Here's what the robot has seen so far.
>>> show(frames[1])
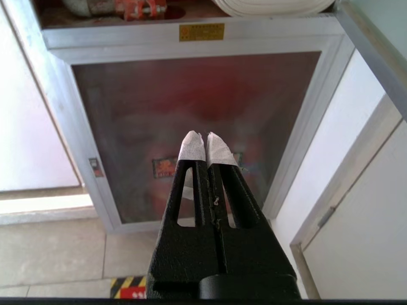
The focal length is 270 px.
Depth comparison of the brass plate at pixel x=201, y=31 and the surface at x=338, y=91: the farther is the surface at x=338, y=91.
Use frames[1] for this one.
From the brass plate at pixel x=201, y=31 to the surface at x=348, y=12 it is 28cm.
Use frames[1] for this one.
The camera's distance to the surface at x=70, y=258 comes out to 117cm.
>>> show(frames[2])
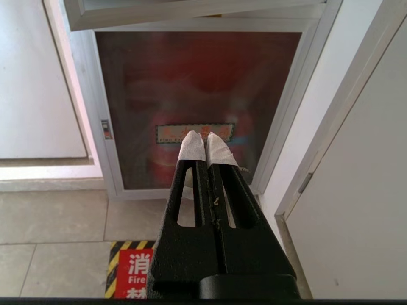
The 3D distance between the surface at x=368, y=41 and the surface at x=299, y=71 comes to 22cm.
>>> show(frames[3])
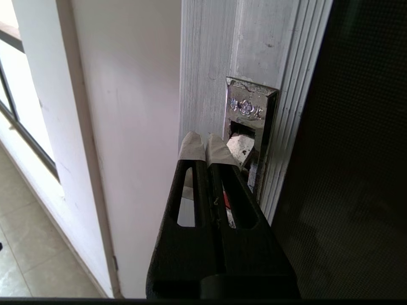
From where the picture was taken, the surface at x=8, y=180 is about 229cm away.
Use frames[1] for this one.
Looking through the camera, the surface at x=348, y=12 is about 54cm away.
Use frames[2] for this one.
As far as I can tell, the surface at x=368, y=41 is 64cm from the camera.
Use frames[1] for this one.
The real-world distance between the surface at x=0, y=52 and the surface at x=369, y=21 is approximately 89cm.
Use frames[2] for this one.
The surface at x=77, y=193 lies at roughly 139cm from the camera.
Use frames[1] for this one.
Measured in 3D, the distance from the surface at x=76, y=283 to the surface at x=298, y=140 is 103cm.
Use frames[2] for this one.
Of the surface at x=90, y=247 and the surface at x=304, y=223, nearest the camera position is the surface at x=304, y=223.
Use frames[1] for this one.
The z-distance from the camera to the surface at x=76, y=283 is 110cm.
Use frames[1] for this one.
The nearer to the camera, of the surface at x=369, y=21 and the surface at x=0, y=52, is the surface at x=369, y=21.
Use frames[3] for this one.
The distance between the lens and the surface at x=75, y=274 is 158cm.
